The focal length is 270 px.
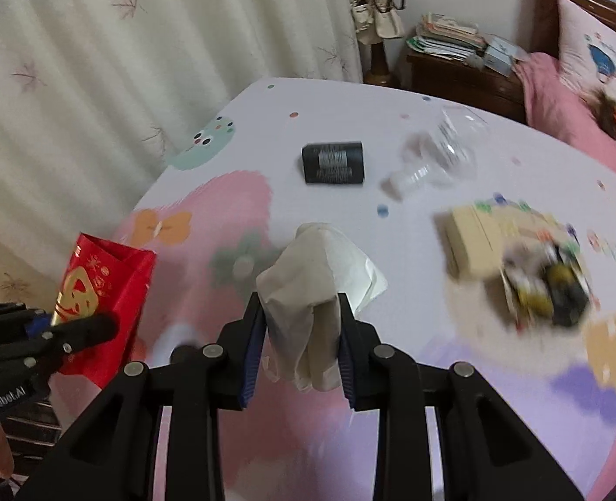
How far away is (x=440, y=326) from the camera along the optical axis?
17.6 cm

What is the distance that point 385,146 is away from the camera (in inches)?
10.79

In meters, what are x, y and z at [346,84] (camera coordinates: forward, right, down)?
(0.362, 0.061, -0.260)

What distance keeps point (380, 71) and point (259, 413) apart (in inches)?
53.96

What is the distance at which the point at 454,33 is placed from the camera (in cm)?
63.9

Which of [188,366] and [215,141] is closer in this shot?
[188,366]

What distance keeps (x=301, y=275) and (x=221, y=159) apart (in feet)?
0.908

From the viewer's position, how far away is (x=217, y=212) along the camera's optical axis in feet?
0.916

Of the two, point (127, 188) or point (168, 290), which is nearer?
point (168, 290)

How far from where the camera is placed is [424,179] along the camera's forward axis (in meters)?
0.239

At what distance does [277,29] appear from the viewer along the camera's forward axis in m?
0.475

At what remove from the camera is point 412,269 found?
0.664 ft

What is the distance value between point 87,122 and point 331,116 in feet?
1.259

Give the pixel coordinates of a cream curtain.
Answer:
(88, 62)

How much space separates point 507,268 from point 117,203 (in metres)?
0.545

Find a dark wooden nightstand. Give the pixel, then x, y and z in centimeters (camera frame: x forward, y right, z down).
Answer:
(460, 75), at (70.9, 56.7, -62.4)

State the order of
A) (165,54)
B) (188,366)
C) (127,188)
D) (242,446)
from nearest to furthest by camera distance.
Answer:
1. (188,366)
2. (242,446)
3. (165,54)
4. (127,188)

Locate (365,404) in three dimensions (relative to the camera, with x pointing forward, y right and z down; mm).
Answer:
(68, 17, 45)

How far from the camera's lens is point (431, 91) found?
0.838 metres
